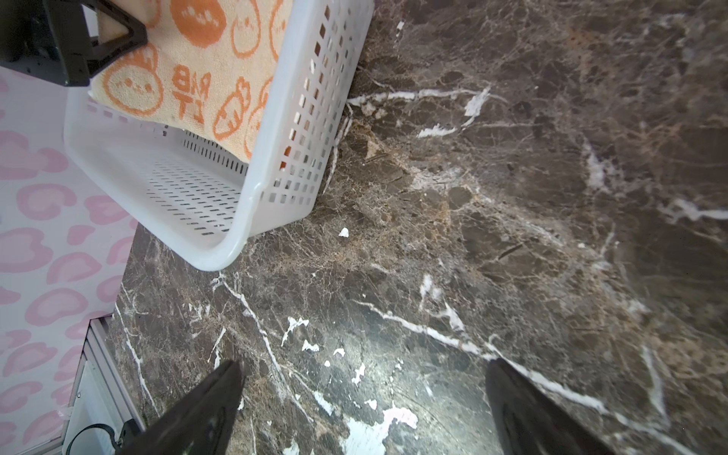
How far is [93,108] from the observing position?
0.306 metres

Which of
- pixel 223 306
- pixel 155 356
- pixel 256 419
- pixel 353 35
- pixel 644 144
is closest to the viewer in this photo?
pixel 644 144

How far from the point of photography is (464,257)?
186 mm

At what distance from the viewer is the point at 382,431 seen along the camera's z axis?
211mm

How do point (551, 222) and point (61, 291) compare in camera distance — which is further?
point (61, 291)

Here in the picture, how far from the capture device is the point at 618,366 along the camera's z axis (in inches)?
5.71

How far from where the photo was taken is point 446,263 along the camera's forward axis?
192mm

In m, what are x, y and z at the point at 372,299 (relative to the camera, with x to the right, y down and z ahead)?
(0.009, 0.057, 0.220)

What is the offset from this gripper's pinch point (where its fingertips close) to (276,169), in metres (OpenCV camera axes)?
(-0.048, -0.081, 0.050)

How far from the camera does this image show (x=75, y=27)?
175mm

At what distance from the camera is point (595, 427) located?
0.488 feet

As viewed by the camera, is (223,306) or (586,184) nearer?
(586,184)

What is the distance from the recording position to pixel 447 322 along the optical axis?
7.48 inches

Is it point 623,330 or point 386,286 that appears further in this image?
point 386,286

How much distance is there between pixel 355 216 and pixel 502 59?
15.5 centimetres

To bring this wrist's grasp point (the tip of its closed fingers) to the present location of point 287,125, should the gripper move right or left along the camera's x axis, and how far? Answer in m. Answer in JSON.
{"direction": "left", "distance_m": 0.040}

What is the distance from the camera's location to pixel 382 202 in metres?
0.219

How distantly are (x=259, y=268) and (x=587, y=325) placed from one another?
285mm

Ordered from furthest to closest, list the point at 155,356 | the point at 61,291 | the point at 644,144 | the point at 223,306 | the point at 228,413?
1. the point at 61,291
2. the point at 155,356
3. the point at 223,306
4. the point at 644,144
5. the point at 228,413

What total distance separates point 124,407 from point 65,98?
17.83 inches

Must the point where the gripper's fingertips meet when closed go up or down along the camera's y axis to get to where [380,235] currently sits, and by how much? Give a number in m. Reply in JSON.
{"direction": "up", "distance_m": 0.044}

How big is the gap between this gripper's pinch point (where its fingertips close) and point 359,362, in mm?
142

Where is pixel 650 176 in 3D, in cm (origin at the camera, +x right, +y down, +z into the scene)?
(16.1, -2.7, 14.2)

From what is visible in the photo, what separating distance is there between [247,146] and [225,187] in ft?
0.271

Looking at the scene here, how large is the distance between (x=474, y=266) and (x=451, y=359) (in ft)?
0.218

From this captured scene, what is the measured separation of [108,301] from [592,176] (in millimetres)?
762

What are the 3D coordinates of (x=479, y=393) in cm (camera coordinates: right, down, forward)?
(8.1, 10.8, 17.8)
